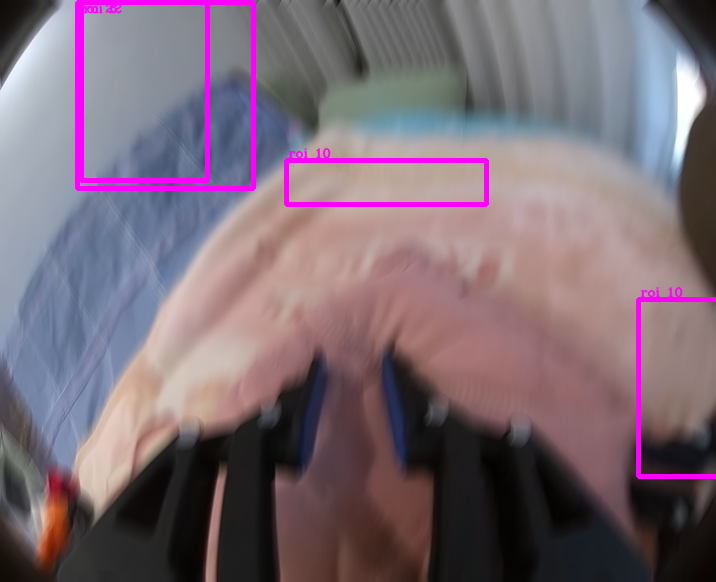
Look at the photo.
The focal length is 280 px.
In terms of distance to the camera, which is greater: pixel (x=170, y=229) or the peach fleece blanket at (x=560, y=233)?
Out of pixel (x=170, y=229) and the peach fleece blanket at (x=560, y=233), the one further from the camera is pixel (x=170, y=229).
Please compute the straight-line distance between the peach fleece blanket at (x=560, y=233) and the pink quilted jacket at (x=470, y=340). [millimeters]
From the peach fleece blanket at (x=560, y=233) to the pink quilted jacket at (x=470, y=340) it is 169mm.
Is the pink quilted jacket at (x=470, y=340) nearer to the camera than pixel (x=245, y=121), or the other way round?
The nearer to the camera, of pixel (x=245, y=121) and the pink quilted jacket at (x=470, y=340), is the pink quilted jacket at (x=470, y=340).
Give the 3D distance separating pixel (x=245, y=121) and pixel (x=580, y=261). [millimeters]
Taking depth into account, pixel (x=245, y=121) and pixel (x=580, y=261) are 958mm apart.
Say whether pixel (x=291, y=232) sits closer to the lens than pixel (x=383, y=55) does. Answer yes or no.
Yes
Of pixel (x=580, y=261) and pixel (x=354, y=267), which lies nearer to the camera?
Comparing pixel (x=580, y=261) and pixel (x=354, y=267), the smaller distance from the camera belongs to pixel (x=580, y=261).
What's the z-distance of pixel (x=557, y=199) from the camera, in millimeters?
The distance between the lens and pixel (x=557, y=199) is 214mm.
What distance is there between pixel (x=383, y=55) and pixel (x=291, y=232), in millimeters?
The distance of pixel (x=383, y=55) from pixel (x=291, y=232) is about 720mm.
